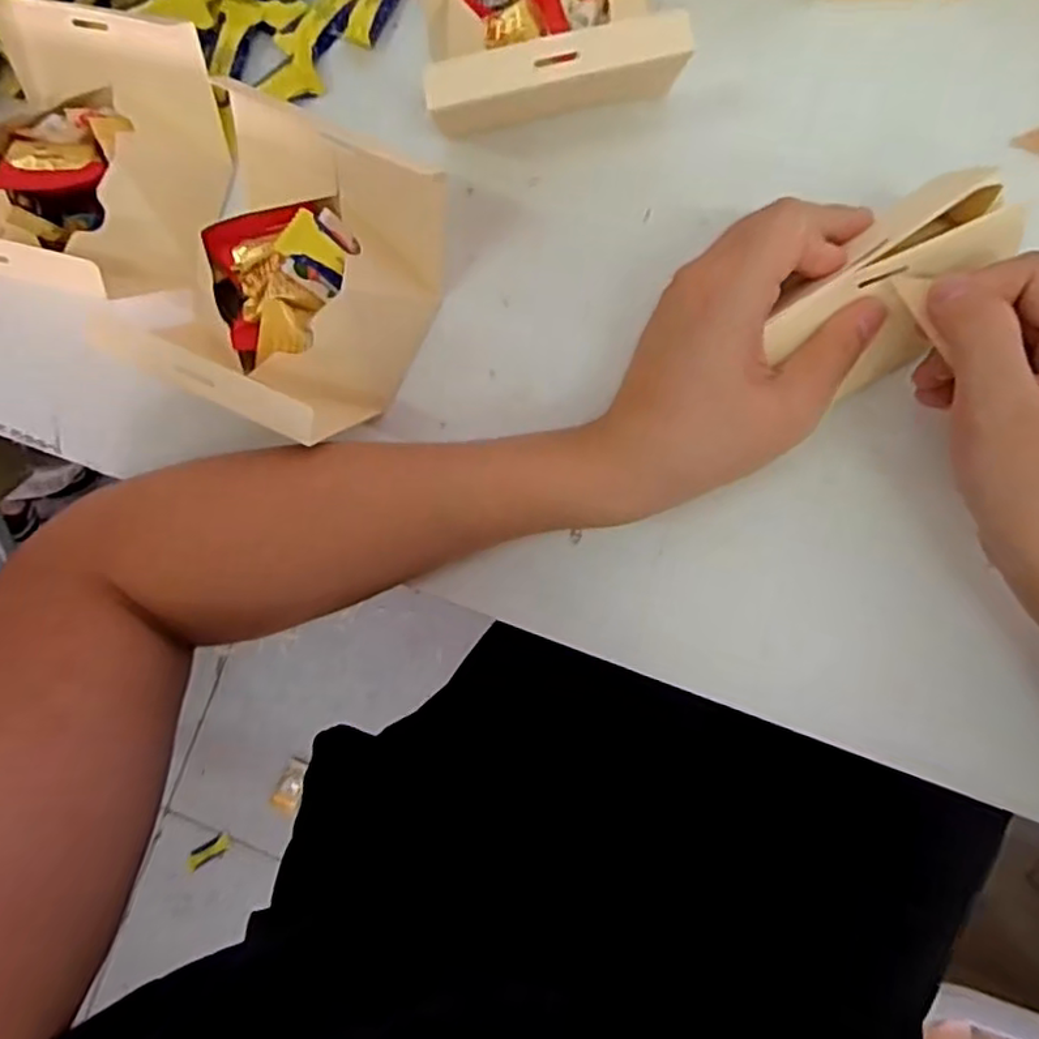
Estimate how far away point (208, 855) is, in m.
1.09
